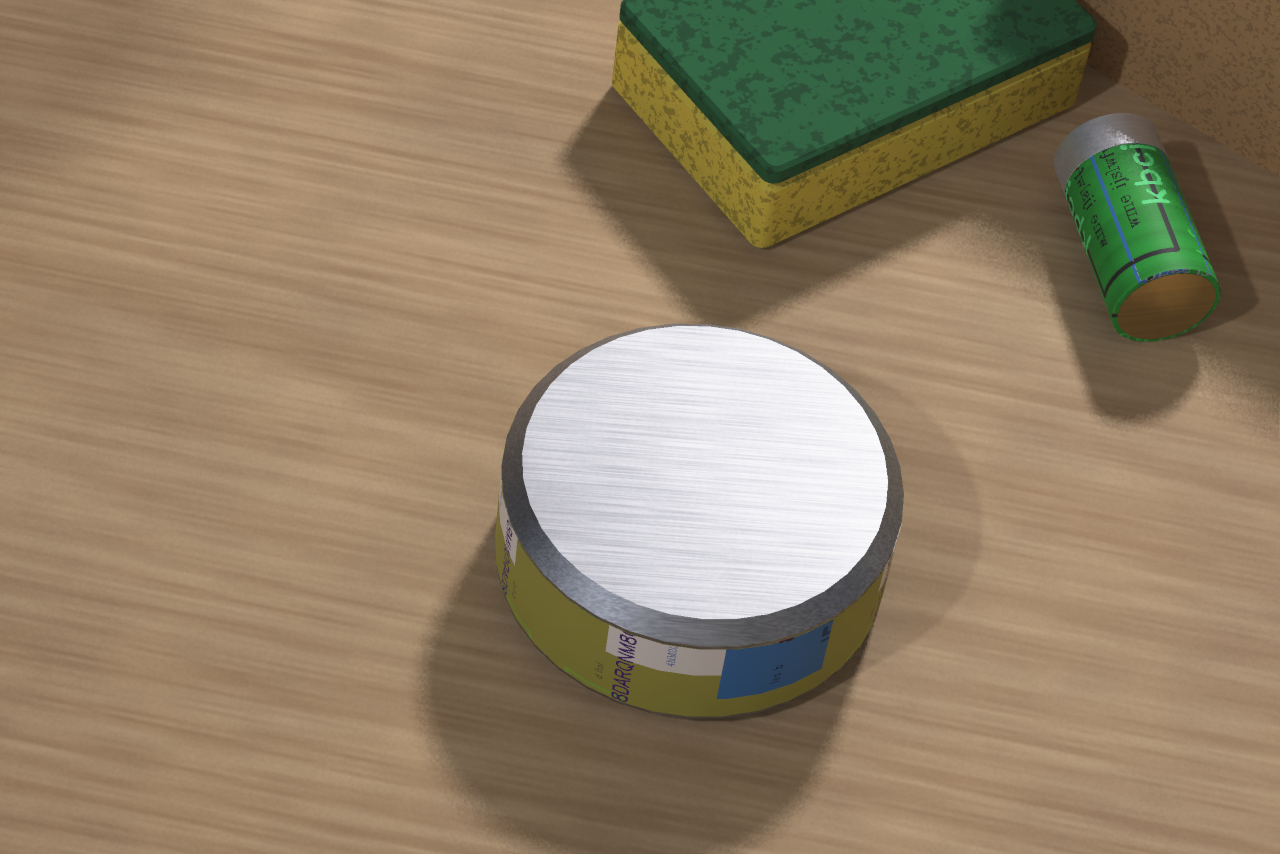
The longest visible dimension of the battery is 2.2 in.
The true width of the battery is 1.0 in.
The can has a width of 3.3 in.
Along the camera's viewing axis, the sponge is 28.4 in out.
